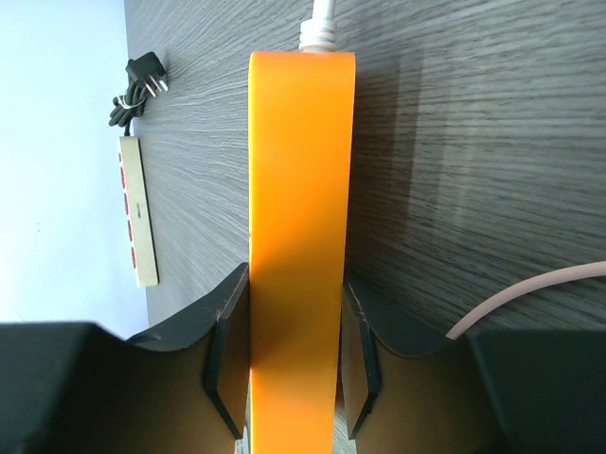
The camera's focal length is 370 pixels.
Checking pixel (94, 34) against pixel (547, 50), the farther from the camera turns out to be pixel (94, 34).
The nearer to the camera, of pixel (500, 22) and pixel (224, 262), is pixel (500, 22).
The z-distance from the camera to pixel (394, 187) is 5.2 in.
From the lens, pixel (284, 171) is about 4.4 in away.
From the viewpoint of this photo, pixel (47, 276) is 27.2 in away.
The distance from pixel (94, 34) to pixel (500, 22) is 29.2 in.
